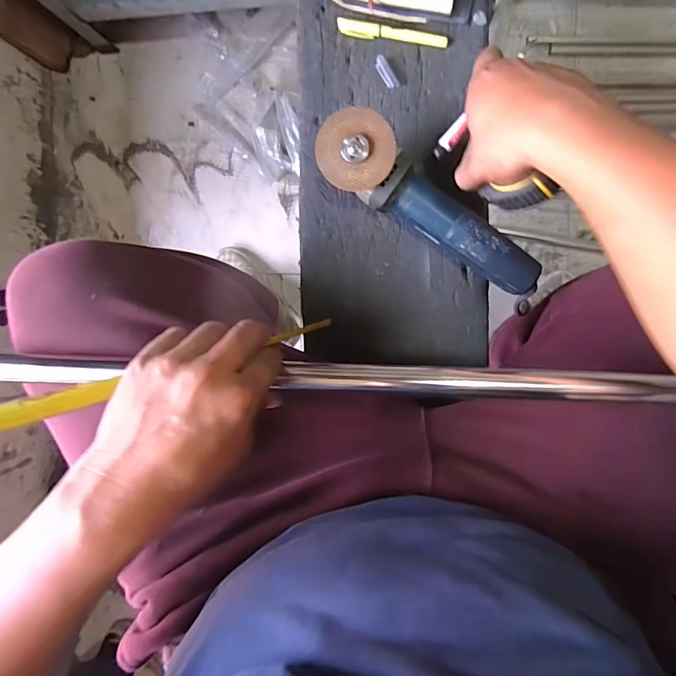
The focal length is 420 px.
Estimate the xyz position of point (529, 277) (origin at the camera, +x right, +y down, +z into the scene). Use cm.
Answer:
(22.6, -7.2, 46.9)

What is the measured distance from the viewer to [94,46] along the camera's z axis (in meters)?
0.963

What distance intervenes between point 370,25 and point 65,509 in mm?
590

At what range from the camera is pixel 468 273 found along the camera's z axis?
53.5cm

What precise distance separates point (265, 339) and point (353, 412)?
0.134 metres

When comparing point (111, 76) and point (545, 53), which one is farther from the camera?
point (111, 76)

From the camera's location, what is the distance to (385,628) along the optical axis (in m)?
0.248

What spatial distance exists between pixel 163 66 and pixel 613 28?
0.978 metres

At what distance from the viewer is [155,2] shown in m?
0.823

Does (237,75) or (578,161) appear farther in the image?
(237,75)

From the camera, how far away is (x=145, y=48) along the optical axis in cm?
96.6

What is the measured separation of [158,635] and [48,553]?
178mm

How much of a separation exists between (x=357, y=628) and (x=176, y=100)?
1075 mm

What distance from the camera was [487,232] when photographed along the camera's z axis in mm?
467

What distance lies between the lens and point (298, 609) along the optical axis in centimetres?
27.4

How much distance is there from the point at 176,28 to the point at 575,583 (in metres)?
1.189

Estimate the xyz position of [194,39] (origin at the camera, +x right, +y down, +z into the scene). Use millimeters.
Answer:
(-308, -657, 936)

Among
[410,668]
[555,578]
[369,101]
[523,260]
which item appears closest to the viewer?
[410,668]

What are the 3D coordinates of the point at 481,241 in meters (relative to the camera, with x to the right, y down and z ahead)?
(0.169, -0.113, 0.468)

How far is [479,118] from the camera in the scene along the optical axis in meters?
0.318

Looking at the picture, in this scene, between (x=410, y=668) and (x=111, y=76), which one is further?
(x=111, y=76)

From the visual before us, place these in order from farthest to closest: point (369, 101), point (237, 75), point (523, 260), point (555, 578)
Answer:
point (237, 75) > point (369, 101) > point (523, 260) > point (555, 578)

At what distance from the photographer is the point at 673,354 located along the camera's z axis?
237 millimetres
